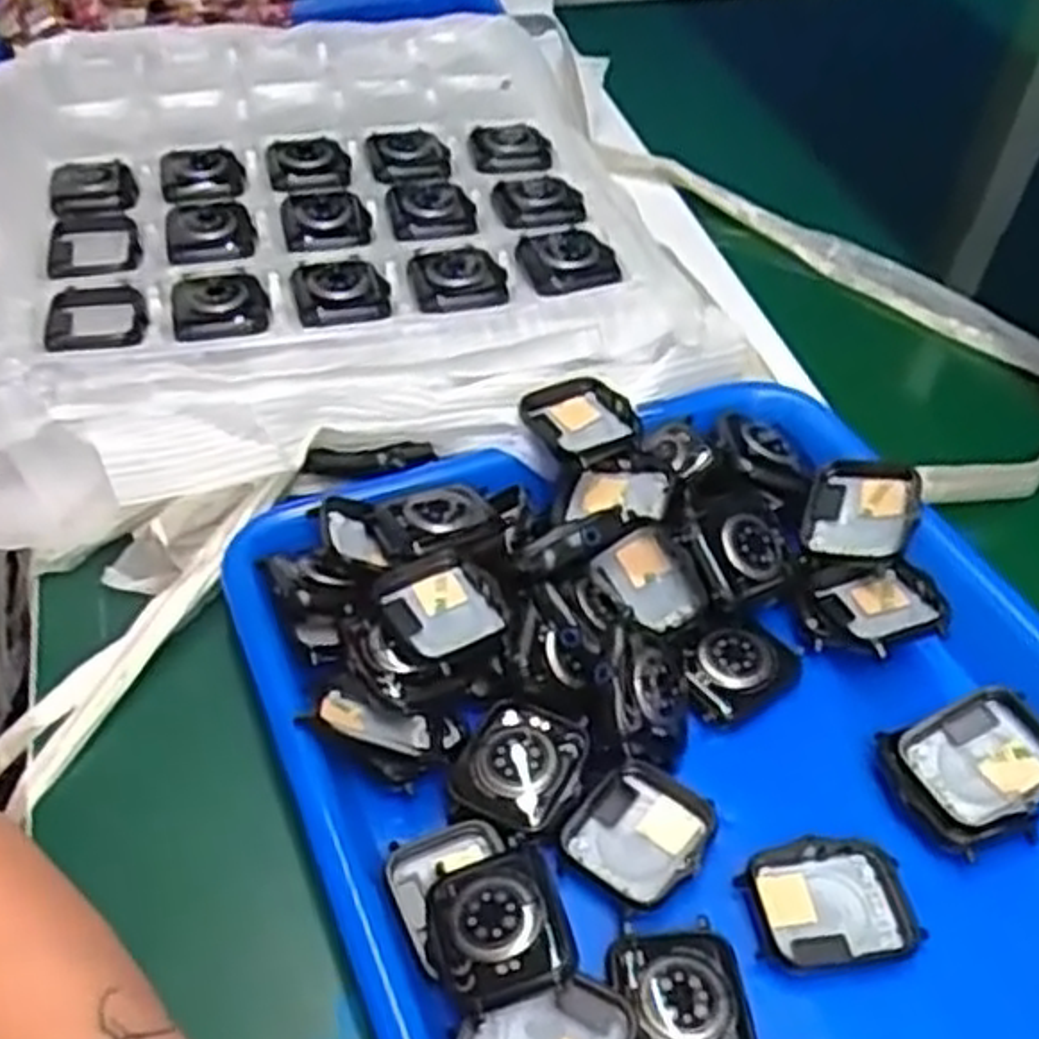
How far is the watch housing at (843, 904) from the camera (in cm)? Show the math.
Opposite edges: (747, 904), (909, 904)
True size: about 4.8 cm
Size in pixels = 909 - 747 = 162 px
Focal length: about 1120 px
Distance from the camera = focal length * true size / size in pixels = 1120 * 4.8 / 162 = 33.2 cm
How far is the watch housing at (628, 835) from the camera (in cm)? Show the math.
Opposite edges: (588, 793), (694, 875)
True size: about 4.1 cm
Size in pixels = sqrt((694 - 588)^2 + (875 - 793)^2) = 134 px
Distance from the camera = focal length * true size / size in pixels = 1120 * 4.1 / 134 = 34.3 cm
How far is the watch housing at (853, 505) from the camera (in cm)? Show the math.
Opposite edges: (803, 511), (920, 511)
True size: about 4.4 cm
Size in pixels = 920 - 803 = 117 px
Distance from the camera = focal length * true size / size in pixels = 1120 * 4.4 / 117 = 42.1 cm
